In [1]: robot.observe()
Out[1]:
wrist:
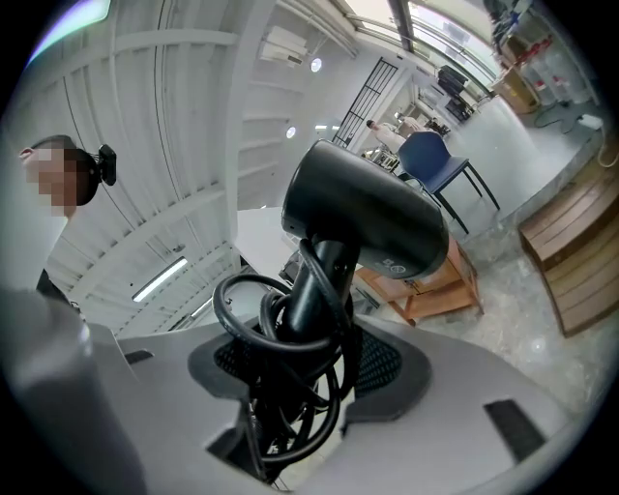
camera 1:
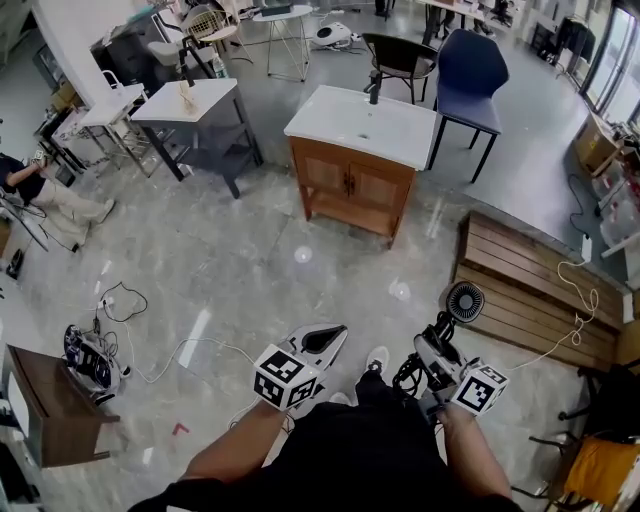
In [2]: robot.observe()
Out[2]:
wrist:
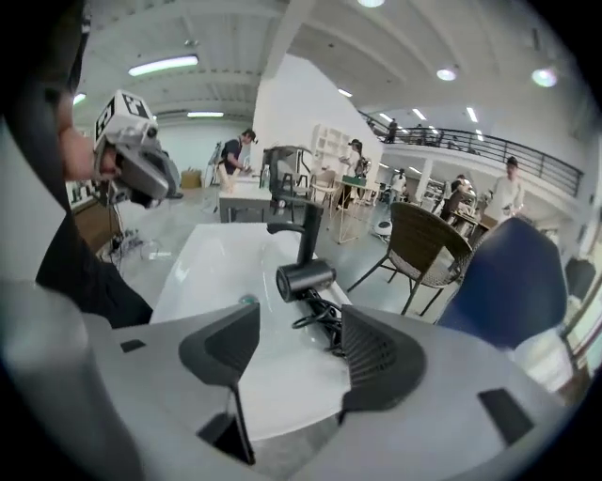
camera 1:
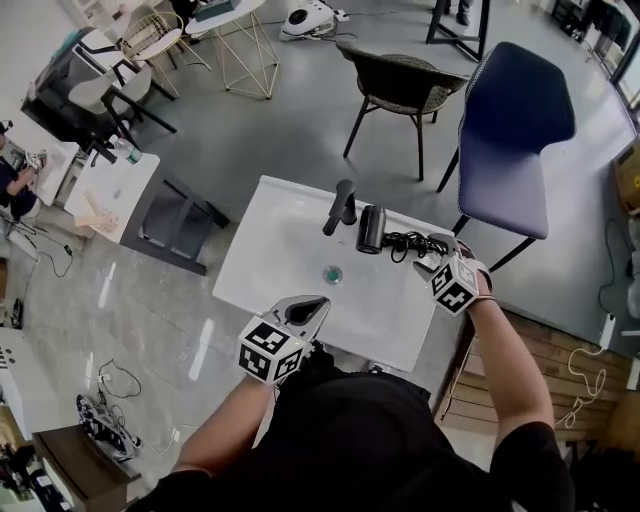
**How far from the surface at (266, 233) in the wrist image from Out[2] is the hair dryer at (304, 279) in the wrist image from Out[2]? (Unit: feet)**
~1.1 ft

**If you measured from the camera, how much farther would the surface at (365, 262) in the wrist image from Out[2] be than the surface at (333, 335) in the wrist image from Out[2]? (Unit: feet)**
~3.9 ft

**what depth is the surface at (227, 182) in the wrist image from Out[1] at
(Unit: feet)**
~6.1 ft

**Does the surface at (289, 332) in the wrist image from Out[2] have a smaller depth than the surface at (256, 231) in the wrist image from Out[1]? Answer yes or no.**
yes

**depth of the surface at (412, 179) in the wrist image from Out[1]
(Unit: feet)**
~4.3 ft

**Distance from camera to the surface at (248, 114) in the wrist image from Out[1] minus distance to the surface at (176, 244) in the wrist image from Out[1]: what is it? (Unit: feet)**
~5.8 ft

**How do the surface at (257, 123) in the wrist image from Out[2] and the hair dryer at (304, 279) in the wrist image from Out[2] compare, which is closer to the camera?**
the hair dryer at (304, 279) in the wrist image from Out[2]

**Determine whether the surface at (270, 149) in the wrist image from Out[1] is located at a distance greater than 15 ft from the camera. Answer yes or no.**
yes

